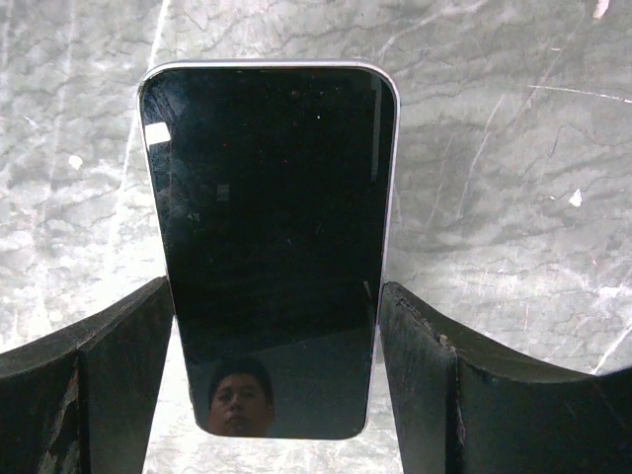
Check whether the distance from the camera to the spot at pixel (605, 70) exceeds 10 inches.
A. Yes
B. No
B. No
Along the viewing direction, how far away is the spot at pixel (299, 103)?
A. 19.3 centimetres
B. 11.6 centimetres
B. 11.6 centimetres
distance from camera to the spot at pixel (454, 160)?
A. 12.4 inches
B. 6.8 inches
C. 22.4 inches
B. 6.8 inches
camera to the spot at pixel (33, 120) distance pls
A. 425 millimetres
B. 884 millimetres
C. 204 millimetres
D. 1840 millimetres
C. 204 millimetres
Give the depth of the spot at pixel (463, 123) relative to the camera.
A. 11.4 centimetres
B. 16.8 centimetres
B. 16.8 centimetres
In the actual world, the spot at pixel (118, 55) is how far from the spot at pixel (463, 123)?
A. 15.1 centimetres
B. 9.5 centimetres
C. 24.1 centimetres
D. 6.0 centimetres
A. 15.1 centimetres
